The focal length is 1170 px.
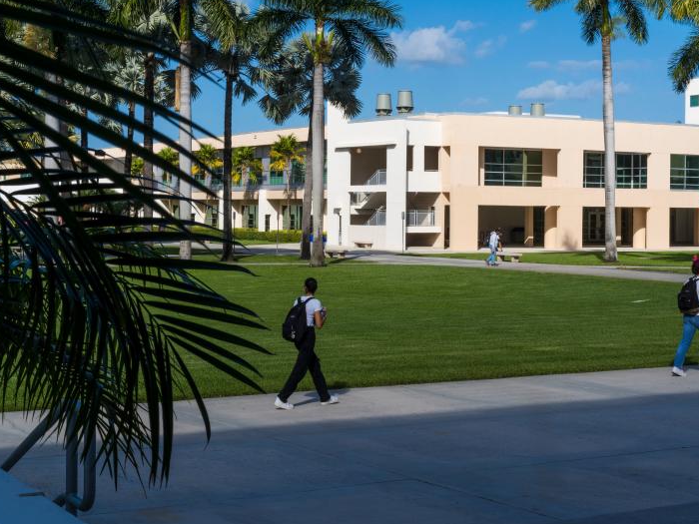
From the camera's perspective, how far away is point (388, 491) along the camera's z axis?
29.1ft

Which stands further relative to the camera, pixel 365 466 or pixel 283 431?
pixel 283 431

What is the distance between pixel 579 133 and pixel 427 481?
69088mm

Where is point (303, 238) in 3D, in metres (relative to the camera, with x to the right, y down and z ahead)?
(-2.14, -1.10, 54.17)

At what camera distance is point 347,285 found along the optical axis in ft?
126

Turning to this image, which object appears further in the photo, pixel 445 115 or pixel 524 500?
pixel 445 115

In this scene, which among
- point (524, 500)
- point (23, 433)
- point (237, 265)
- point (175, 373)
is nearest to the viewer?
point (237, 265)

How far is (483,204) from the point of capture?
2887 inches

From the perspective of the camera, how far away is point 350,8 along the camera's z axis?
159 feet

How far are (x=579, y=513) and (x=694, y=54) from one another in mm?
48315

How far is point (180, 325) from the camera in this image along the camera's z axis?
11.3 ft

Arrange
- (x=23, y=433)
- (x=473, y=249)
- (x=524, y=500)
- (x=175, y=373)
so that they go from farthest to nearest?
(x=473, y=249) > (x=175, y=373) > (x=23, y=433) > (x=524, y=500)

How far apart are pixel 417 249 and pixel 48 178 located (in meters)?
70.5

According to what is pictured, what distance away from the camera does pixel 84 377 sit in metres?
3.43

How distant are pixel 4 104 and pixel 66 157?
1126mm

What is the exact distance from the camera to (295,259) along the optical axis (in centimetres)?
5414

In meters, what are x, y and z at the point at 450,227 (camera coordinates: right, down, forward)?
(6.30, -2.17, 72.74)

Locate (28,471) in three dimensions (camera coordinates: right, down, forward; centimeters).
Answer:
(-257, 168, 946)

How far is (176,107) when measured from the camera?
4817 cm

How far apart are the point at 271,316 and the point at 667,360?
10928 mm

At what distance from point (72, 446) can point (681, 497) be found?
16.6ft

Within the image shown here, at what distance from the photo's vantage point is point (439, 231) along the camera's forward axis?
7376 cm

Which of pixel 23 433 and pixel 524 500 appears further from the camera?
pixel 23 433
